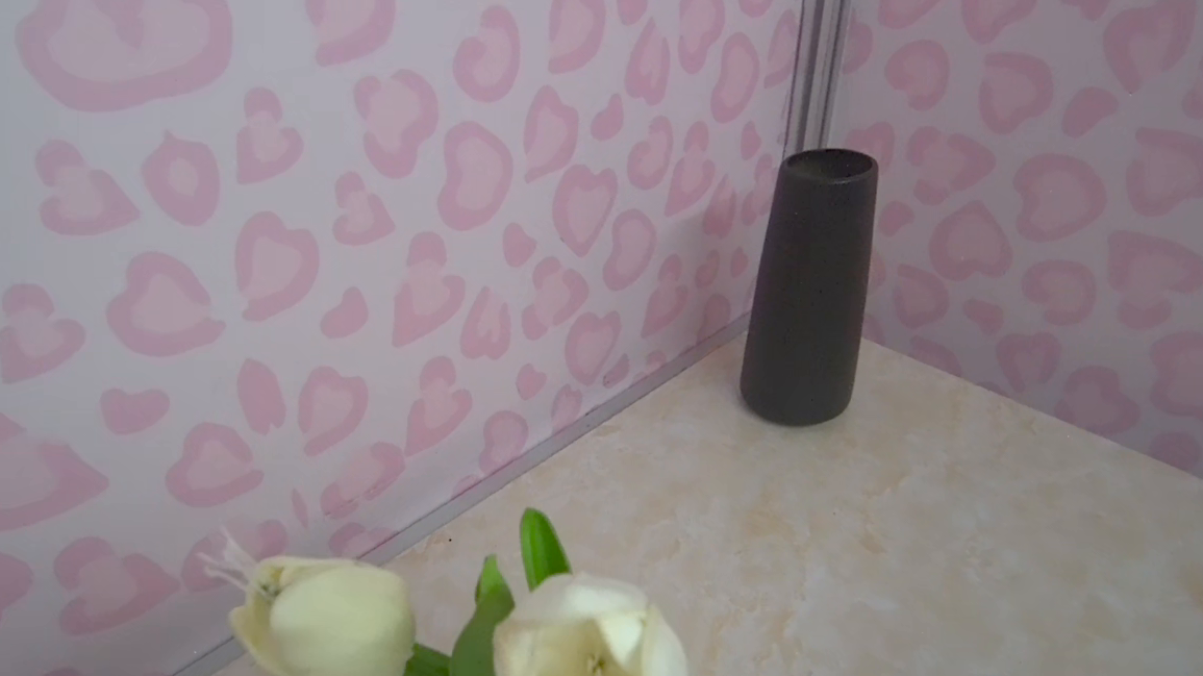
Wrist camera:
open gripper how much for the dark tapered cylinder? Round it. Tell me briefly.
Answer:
9cm, roughly.
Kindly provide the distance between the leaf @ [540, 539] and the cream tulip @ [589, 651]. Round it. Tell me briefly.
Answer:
Best guess: 9cm.
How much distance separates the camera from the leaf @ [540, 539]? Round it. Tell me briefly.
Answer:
It's roughly 20cm from the lens.
